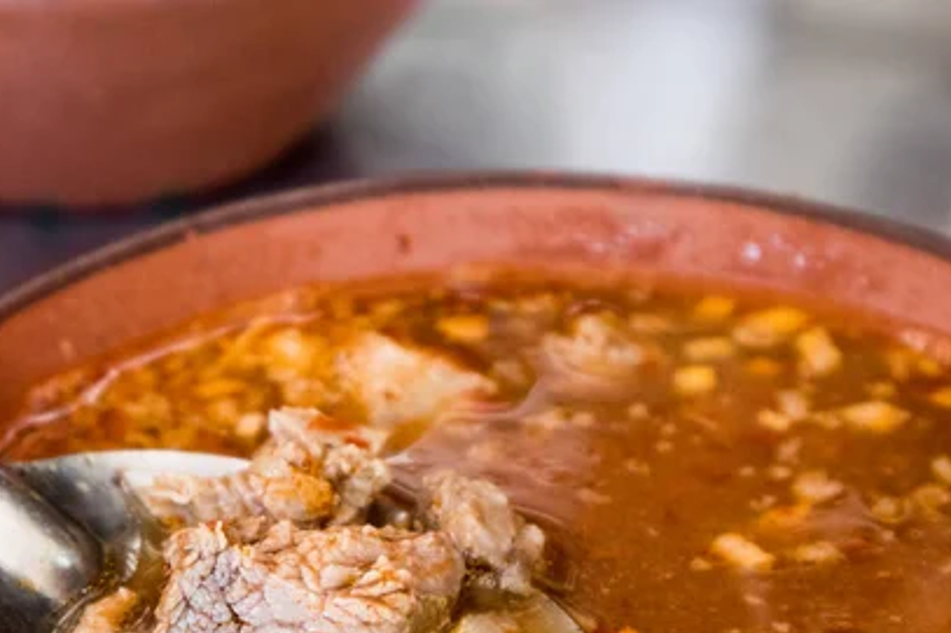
The picture puts the beef chunk near [297, 613] at a depth of 26.1 cm.
At full length, the chunk of fat near [403, 381] measures close to 2.0 cm.
The distance between the lens and the chunk of fat near [403, 381] is 30.5 cm.
